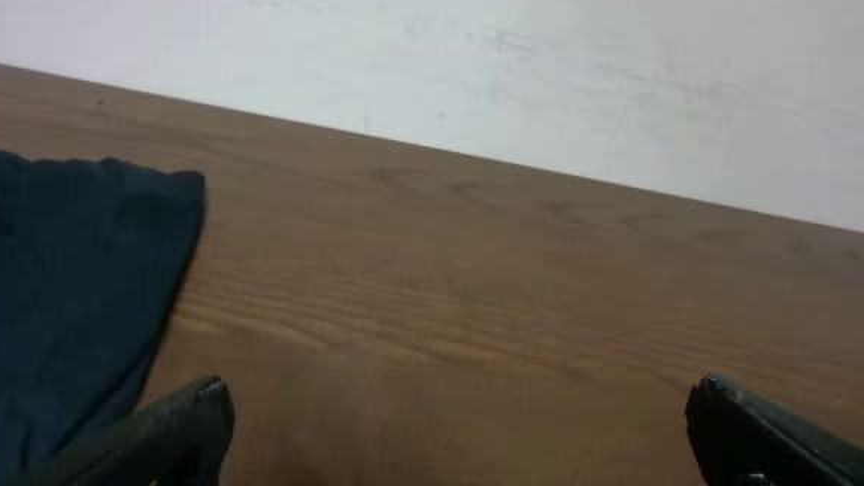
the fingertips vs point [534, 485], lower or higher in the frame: higher
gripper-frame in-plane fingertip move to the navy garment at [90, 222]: left: 263 mm, down: 72 mm
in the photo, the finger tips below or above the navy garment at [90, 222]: below
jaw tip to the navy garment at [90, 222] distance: 360 mm
